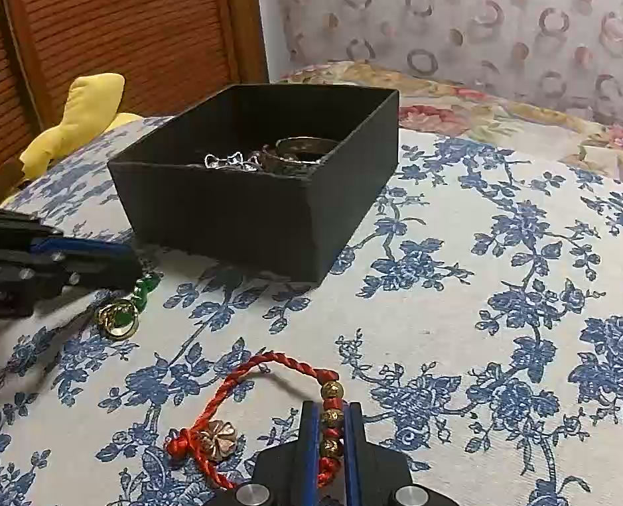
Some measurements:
Which is at less depth: point column 582, row 144 or point column 220, row 229?
Point column 220, row 229.
I want the depth gap: how far behind point column 343, row 172 is point column 499, row 103?
Approximately 0.976 m.
Point column 619, row 37: more than 0.6 m from the lens or not? Write 1 for yes and 0 for no.
1
How far off is point column 17, row 125 from whoever took this picture?
Approximately 0.729 m.
